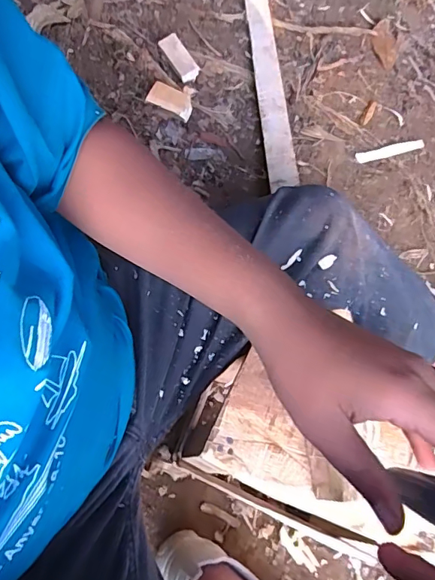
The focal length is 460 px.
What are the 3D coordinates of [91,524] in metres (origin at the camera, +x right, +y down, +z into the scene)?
(-0.104, 0.188, 0.382)

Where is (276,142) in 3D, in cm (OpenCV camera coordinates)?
(10.5, -26.9, 81.5)

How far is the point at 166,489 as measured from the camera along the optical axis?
64.2 centimetres

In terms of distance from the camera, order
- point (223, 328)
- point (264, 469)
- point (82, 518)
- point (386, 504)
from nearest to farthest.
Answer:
point (386, 504)
point (82, 518)
point (264, 469)
point (223, 328)

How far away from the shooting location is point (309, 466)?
0.477 meters

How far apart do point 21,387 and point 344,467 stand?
0.183 metres

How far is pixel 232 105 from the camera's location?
34.22 inches

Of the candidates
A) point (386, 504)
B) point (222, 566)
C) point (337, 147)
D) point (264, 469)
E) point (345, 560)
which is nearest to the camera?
point (386, 504)

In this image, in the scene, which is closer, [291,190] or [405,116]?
[291,190]

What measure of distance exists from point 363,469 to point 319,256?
326 mm

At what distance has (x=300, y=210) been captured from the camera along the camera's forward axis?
0.563 metres

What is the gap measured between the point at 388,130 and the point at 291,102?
211mm

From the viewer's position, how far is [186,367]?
497mm

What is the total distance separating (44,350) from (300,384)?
14.8 centimetres

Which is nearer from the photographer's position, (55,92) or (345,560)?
(55,92)

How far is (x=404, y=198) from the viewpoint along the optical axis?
3.000ft

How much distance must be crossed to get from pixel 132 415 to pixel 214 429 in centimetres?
9.1

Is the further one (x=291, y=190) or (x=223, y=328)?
(x=291, y=190)

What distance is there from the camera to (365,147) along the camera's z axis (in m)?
0.917

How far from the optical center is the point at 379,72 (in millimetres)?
994

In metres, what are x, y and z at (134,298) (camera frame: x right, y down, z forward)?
(-0.091, 0.007, 0.487)

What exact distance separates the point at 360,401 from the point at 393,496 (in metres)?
0.050

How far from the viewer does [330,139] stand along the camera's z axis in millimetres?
899
